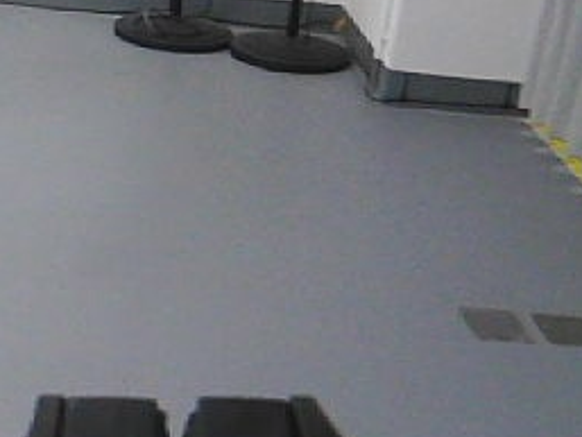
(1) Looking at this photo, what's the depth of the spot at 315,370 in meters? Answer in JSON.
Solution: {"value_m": 1.90}
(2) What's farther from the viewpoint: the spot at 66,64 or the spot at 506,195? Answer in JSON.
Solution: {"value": "spot at 66,64"}
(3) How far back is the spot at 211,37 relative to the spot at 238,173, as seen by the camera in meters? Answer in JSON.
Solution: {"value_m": 0.91}
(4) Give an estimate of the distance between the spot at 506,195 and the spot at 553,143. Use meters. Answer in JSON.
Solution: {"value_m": 0.42}
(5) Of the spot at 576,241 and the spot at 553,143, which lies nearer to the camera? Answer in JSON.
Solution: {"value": "spot at 576,241"}
